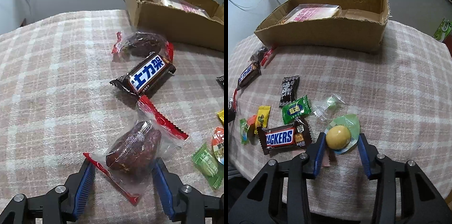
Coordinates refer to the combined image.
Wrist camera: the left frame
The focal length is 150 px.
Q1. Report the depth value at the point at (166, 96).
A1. 6.1 inches

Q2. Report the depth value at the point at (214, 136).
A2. 5.1 inches

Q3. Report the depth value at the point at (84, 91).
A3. 6.1 inches

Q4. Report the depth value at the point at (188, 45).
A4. 8.0 inches

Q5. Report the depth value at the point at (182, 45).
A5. 7.9 inches

